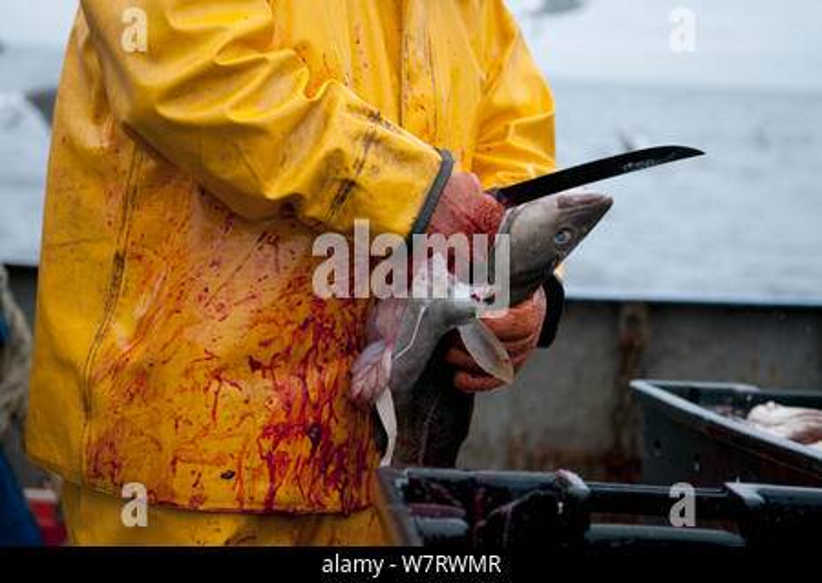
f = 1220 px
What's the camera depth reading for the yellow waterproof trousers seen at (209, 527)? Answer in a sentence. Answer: In camera coordinates, the yellow waterproof trousers seen at (209, 527) have a depth of 173 centimeters.
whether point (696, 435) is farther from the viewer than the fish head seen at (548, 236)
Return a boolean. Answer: true
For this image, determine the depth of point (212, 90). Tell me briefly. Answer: The camera is separated from point (212, 90) by 160 centimeters.
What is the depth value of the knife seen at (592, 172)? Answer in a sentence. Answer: The depth at the knife seen at (592, 172) is 170 centimeters.
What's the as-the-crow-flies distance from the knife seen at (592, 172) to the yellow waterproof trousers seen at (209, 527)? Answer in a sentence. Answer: The yellow waterproof trousers seen at (209, 527) lie at a distance from the knife seen at (592, 172) of about 74 centimeters.
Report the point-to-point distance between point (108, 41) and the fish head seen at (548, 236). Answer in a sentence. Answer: From point (108, 41) to the fish head seen at (548, 236) it is 66 centimeters.
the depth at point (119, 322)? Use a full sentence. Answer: The distance between the camera and point (119, 322) comes out to 175 centimeters.
